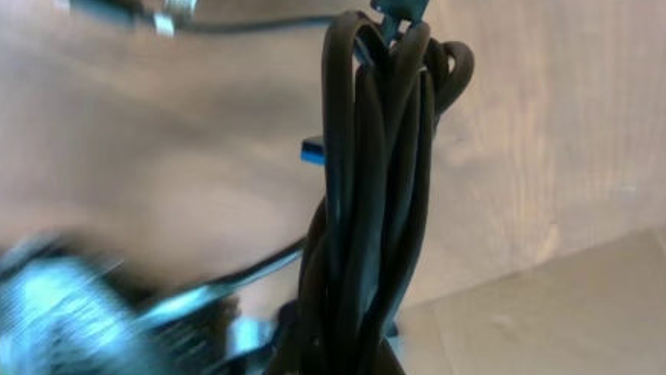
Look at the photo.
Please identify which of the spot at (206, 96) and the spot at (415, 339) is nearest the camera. spot at (206, 96)
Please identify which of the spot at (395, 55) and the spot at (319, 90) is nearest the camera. spot at (395, 55)
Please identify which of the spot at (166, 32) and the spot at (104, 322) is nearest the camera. spot at (104, 322)
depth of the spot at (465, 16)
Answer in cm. 22.7
